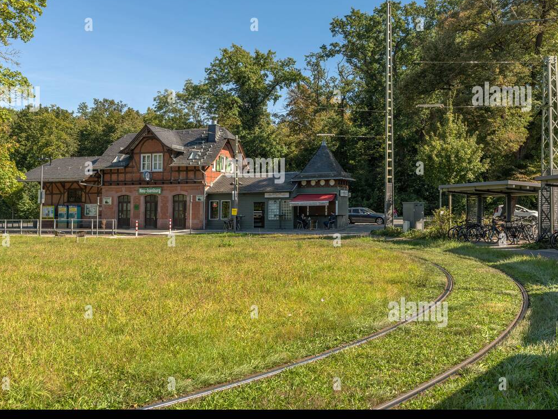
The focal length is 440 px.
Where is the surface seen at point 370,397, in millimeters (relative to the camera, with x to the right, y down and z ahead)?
(853, 1764, 4309)

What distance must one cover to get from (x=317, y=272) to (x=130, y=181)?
33.9 meters

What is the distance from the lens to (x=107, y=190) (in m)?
43.0

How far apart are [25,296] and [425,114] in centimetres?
3767

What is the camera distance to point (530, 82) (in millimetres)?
35907

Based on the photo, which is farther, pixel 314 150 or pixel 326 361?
pixel 314 150

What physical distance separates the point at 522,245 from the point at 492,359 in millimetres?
16507

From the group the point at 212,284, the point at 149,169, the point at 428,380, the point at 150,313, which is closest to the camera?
the point at 428,380

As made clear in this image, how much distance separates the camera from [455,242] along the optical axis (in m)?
21.9

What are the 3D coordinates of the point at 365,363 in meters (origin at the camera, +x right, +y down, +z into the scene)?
(0.99, 1.77, 5.25)

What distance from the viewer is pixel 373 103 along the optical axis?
163 feet

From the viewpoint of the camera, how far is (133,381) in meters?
4.61

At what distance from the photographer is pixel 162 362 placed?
5.06 metres

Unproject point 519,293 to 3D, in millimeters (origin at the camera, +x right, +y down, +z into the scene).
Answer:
(4991, 1740, 9597)

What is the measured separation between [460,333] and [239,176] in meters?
37.5

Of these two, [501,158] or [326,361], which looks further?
[501,158]

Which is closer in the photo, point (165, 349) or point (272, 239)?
point (165, 349)

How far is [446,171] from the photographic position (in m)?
28.3

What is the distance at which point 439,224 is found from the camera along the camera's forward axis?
2428 centimetres

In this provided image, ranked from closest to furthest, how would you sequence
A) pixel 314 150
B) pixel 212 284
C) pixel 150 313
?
1. pixel 150 313
2. pixel 212 284
3. pixel 314 150

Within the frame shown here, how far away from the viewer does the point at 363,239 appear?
25752mm

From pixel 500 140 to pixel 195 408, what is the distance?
34802mm
